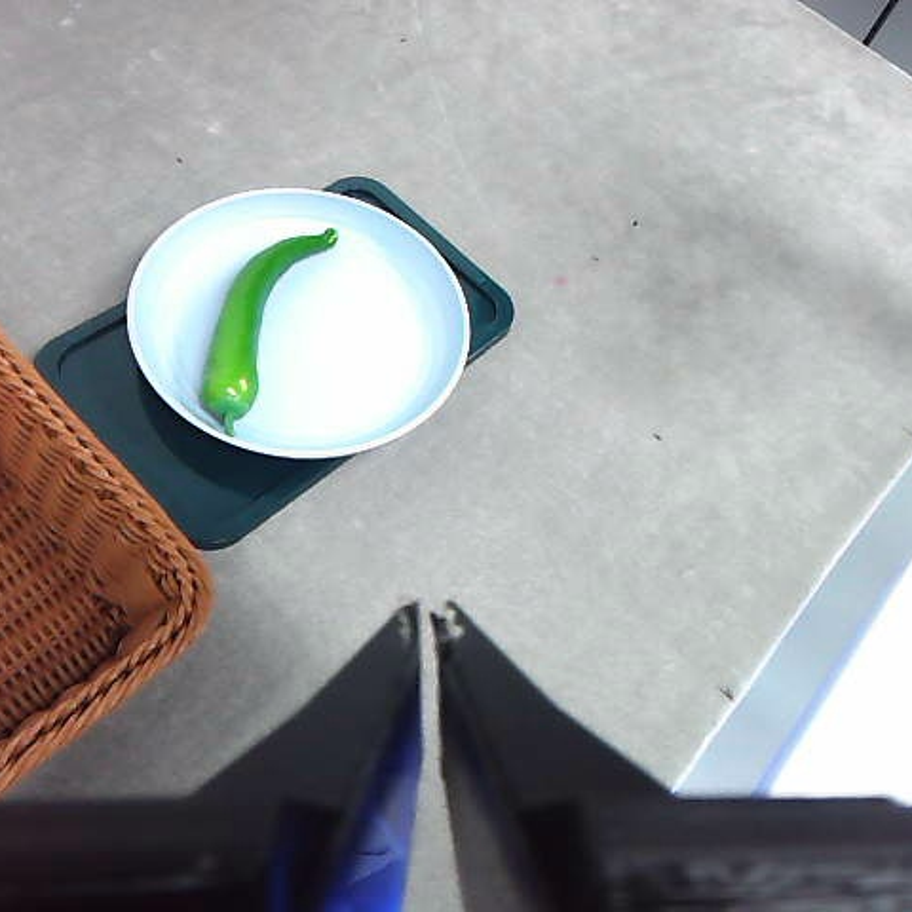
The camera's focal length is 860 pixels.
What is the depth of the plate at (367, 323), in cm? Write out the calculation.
Actual size ≈ 20.3 cm
Edges: (128, 323), (468, 323)
Size in the image = 468 - 128 = 340 px
Depth = focal length · actual size / size in the image = 860 · 20.3 / 340 = 51.3 cm
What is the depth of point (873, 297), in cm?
64.9
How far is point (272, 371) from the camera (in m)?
0.523
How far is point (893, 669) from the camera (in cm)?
50.1
